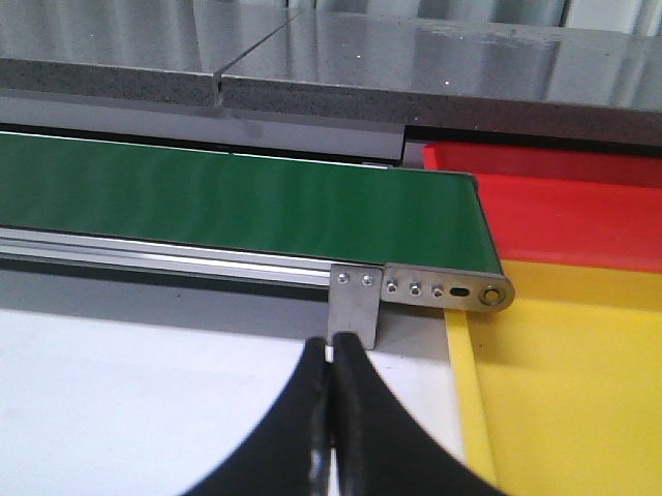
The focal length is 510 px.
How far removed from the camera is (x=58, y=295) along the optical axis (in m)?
0.393

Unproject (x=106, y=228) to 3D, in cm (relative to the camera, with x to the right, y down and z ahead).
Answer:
(-14.8, -0.5, 34.2)

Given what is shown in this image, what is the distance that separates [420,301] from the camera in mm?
325

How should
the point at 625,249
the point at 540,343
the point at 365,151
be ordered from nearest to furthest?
the point at 540,343 → the point at 625,249 → the point at 365,151

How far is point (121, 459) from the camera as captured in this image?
0.908ft

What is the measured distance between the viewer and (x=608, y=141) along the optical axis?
22.67 inches

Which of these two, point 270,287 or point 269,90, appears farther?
point 269,90

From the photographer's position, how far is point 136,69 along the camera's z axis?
1.967 ft

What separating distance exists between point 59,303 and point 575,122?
538mm

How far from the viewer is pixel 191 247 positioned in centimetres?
33.0

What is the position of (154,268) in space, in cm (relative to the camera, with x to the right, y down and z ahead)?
(-11.4, 2.1, 33.8)

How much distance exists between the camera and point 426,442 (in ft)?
0.235

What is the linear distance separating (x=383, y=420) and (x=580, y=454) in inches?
10.48

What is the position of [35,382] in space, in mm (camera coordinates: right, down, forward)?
(-181, 91, 319)

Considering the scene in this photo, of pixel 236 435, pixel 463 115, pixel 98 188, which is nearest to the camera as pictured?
pixel 236 435

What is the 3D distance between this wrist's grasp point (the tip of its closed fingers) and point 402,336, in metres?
0.260

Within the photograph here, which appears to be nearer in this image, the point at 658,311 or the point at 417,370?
the point at 417,370

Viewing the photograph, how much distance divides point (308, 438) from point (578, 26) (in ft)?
4.088

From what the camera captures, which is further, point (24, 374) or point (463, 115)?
point (463, 115)

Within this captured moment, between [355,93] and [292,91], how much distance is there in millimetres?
73

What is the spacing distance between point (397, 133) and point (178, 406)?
0.420m

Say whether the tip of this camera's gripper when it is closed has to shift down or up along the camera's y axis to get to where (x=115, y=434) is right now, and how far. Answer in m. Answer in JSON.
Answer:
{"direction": "down", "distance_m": 0.080}

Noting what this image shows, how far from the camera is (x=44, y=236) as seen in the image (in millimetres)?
337

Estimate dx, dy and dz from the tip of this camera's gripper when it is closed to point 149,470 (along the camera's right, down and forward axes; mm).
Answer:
(-97, 92, 155)

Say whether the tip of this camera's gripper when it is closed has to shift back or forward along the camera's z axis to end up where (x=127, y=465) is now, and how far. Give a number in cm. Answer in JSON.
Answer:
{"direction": "forward", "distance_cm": 15.7}

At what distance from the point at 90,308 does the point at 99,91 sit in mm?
344

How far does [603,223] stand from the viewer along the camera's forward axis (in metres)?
0.524
